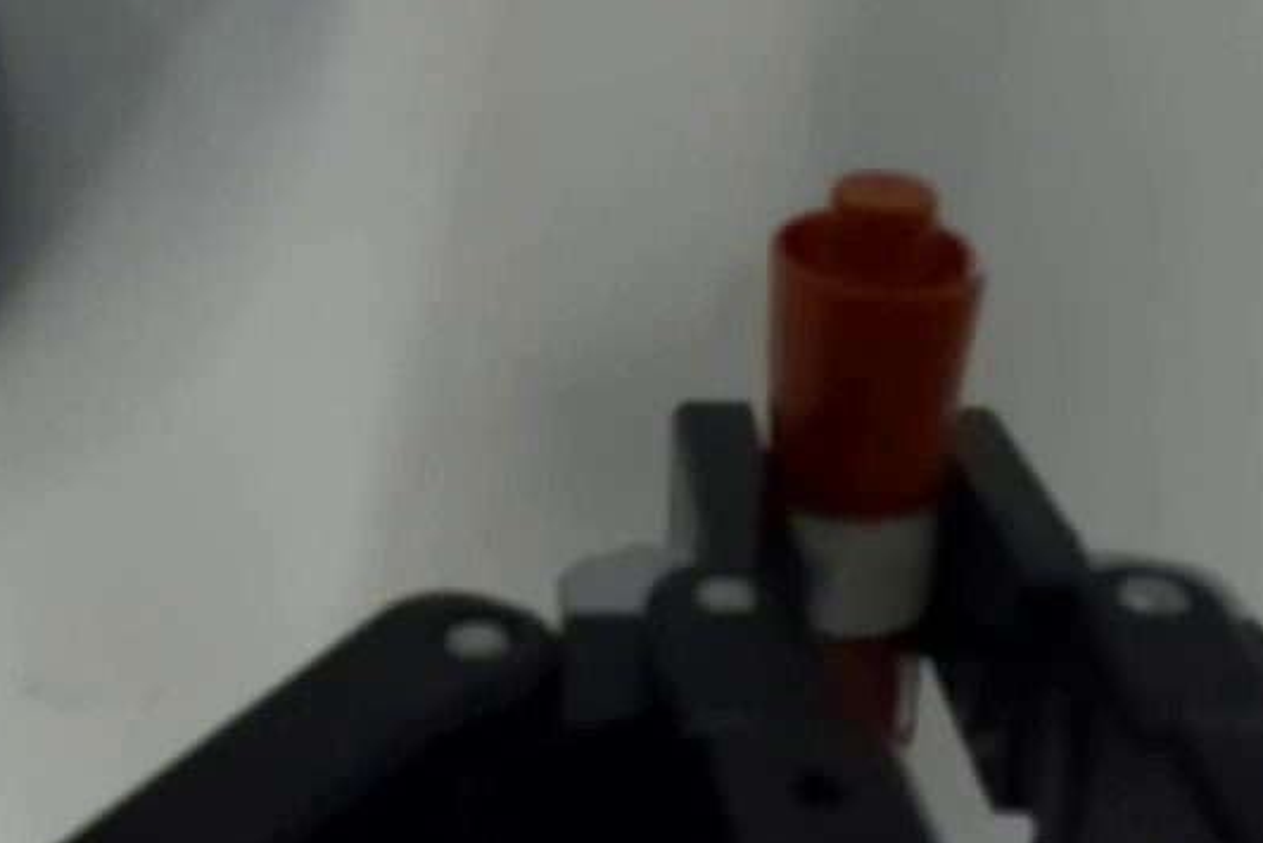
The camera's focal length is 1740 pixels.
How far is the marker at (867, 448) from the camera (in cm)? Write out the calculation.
Real span ≈ 1.5 cm
Edges: (772, 448), (948, 448)
Apparent span = 948 - 772 = 176 px
Depth = focal length × real span / apparent span = 1740 × 1.5 / 176 = 14.8 cm
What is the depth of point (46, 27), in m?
0.205
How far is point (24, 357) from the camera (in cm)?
20.1
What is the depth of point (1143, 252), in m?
0.235
